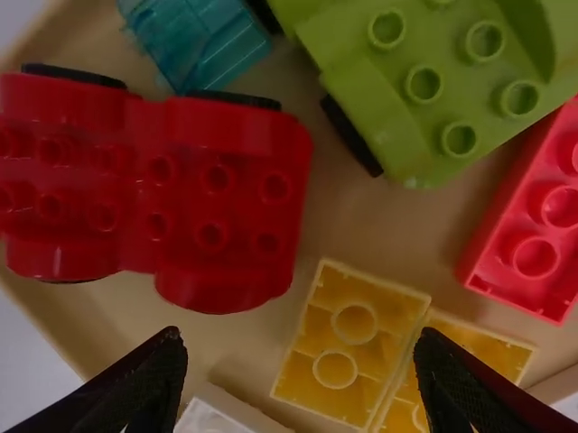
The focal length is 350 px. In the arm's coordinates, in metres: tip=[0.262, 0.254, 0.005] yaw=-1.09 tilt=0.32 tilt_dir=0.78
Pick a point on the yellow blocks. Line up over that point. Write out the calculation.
Yellow blocks: pixel (348, 347)
Spot straight below the gripper: (302, 327)
Error right in the picture ~ 0.014 m
Error up in the picture ~ -0.005 m
Picture right, in the arm's axes = (cos(yaw), sin(yaw)) = (cos(-1.09), sin(-1.09)) = (0.462, -0.887)
Picture up, in the arm's axes = (-sin(yaw), cos(yaw)) = (0.887, 0.462)
Move = error right * picture right + error up * picture up = 0.014 * (0.462, -0.887) + (-0.005) * (0.887, 0.462) = (0.002, -0.015) m
Target = tip + move = (0.262, 0.254) + (0.002, -0.015) = (0.264, 0.239) m
Length of the move = sqrt(0.002**2 + (-0.015)**2) = 0.015 m
Lined up before moving (within 0.02 m)? 0.015 < 0.02, so yes
